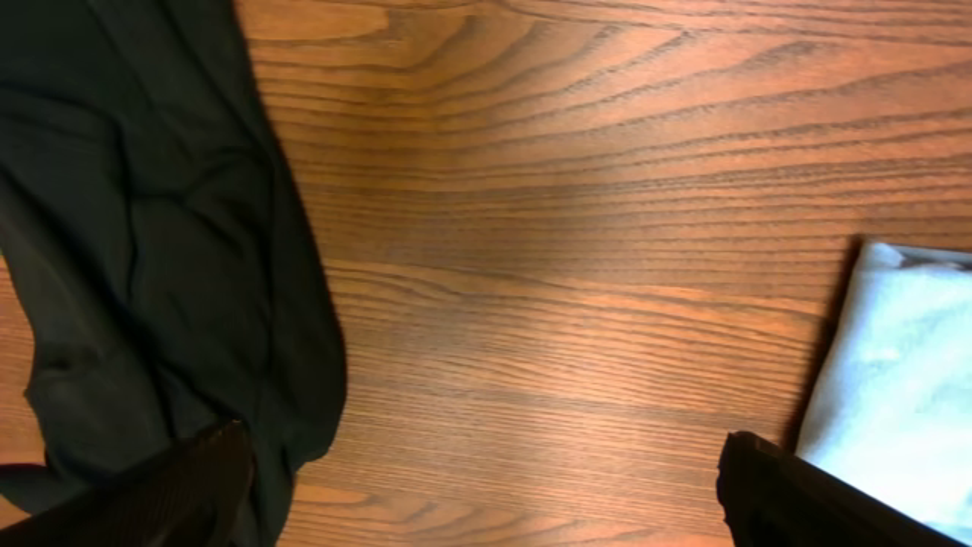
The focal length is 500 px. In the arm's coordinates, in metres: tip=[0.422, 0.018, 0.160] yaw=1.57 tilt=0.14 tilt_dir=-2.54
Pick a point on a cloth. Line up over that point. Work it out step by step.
Cloth: at (886, 432)
Going straight down, the gripper lands at: (513, 233)
Gap right in the image ≈ 0.197 m
Gap up in the image ≈ -0.096 m
Image right, in the arm's axes = (cos(yaw), sin(yaw)) = (cos(1.57), sin(1.57)) = (0.001, 1.000)
Image up, in the arm's axes = (-sin(yaw), cos(yaw)) = (-1.000, 0.001)
Move = gap right × image right + gap up × image up = 0.197 × (0.001, 1.000) + (-0.096) × (-1.000, 0.001) = (0.096, 0.197) m
New position = tip + move = (0.422, 0.018) + (0.096, 0.197) = (0.518, 0.215) m
Distance to move = √(0.096² + 0.197²) = 0.219 m
Already lined up (within 0.02 m)? 0.219 ≥ 0.02, so no
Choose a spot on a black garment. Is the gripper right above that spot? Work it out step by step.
Black garment: at (157, 242)
Going straight down, the gripper lands at: (513, 233)
Gap right in the image ≈ -0.186 m
Gap up in the image ≈ -0.007 m
Image right, in the arm's axes = (cos(yaw), sin(yaw)) = (cos(1.57), sin(1.57)) = (0.001, 1.000)
Image up, in the arm's axes = (-sin(yaw), cos(yaw)) = (-1.000, 0.001)
Move = gap right × image right + gap up × image up = -0.186 × (0.001, 1.000) + (-0.007) × (-1.000, 0.001) = (0.007, -0.186) m
New position = tip + move = (0.422, 0.018) + (0.007, -0.186) = (0.429, -0.168) m
Distance to move = √(0.007² + (-0.186)²) = 0.186 m
Lined up (within 0.02 m)? 0.186 ≥ 0.02, so no
